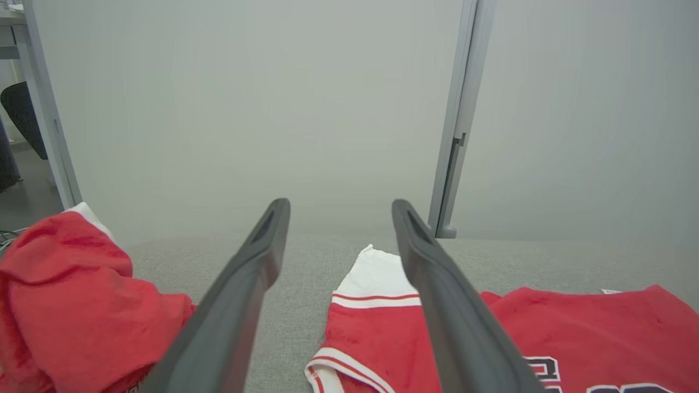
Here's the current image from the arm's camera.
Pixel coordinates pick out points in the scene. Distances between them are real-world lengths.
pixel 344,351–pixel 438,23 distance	652 millimetres.
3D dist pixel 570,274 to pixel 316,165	554 millimetres.
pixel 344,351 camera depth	234 millimetres.
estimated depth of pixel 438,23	586 millimetres.
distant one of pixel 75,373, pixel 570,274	Pixel 570,274.
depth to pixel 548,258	402 millimetres.
